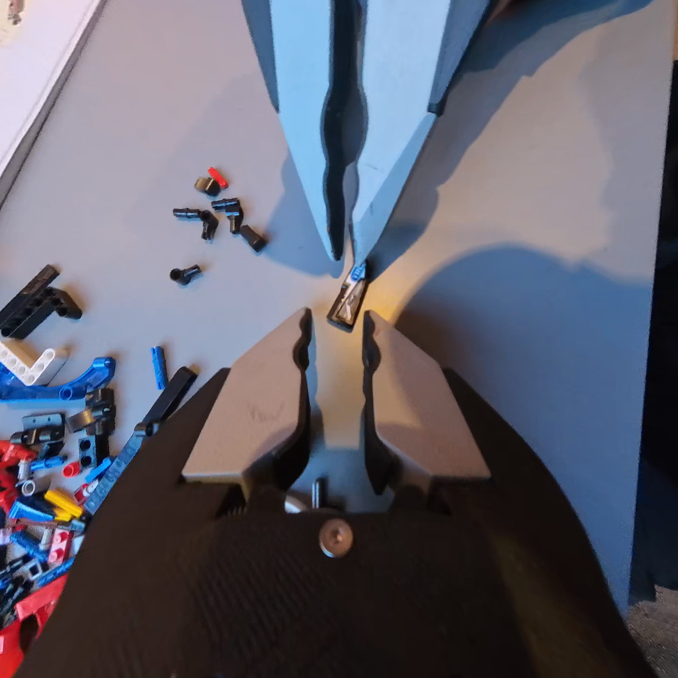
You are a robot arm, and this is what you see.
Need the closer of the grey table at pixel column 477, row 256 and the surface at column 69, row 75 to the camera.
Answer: I'd say the grey table at pixel column 477, row 256.
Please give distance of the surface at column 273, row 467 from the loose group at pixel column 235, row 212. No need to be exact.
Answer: I'd say 15 cm.
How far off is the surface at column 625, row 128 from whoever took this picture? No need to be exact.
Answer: Roughly 16 cm from the viewpoint.
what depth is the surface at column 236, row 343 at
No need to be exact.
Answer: The surface at column 236, row 343 sits about 16 cm away.
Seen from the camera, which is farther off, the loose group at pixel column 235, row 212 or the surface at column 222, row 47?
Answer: That's the surface at column 222, row 47.
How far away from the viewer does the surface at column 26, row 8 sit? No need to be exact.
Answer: Its depth is about 21 cm.
